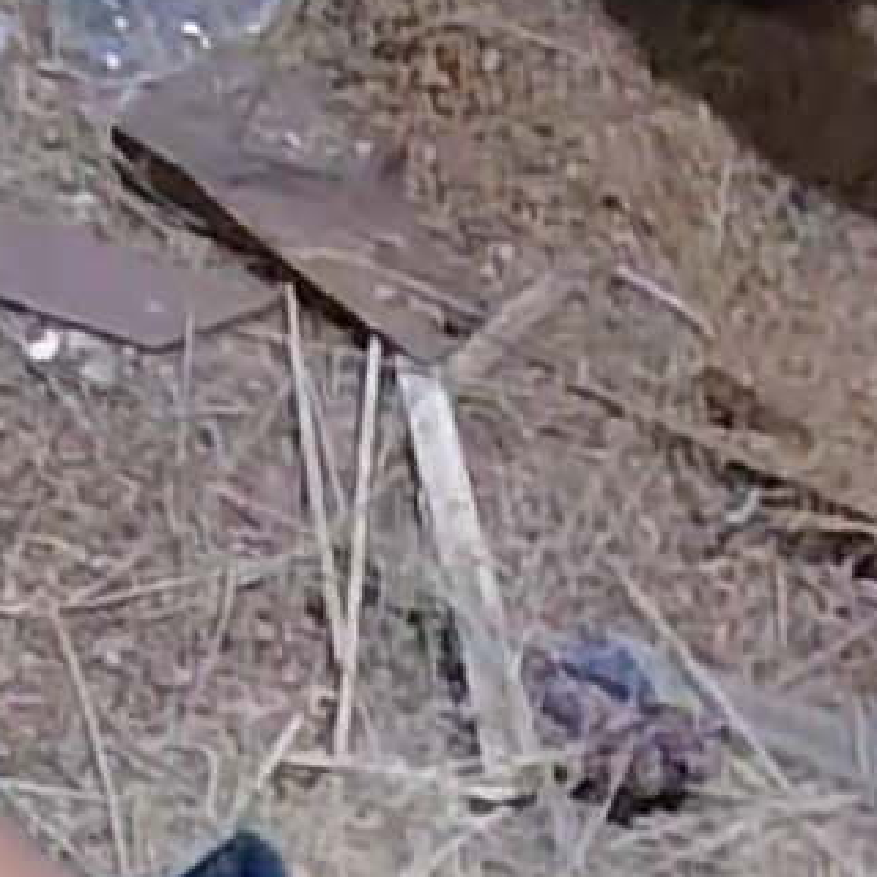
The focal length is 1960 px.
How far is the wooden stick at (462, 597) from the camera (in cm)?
97.6
